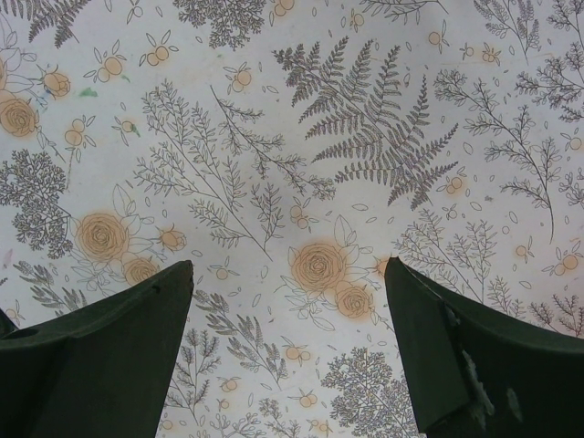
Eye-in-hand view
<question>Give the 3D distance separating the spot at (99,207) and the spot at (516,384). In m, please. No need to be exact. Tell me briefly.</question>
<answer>Close to 0.29 m.</answer>
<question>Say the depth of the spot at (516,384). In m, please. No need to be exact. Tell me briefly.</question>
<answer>Roughly 0.06 m from the viewpoint.</answer>
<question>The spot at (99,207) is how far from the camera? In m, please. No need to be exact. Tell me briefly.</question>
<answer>About 0.28 m from the camera.</answer>
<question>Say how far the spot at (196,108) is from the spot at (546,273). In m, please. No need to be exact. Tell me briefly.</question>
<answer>My estimate is 0.30 m.</answer>
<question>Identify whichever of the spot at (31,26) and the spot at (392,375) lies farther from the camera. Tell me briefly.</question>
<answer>The spot at (392,375) lies farther out.</answer>
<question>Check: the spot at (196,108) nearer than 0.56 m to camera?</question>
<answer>Yes</answer>
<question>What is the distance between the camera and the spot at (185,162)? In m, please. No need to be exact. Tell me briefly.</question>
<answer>Maybe 0.27 m.</answer>
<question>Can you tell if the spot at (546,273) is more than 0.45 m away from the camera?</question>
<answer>No</answer>
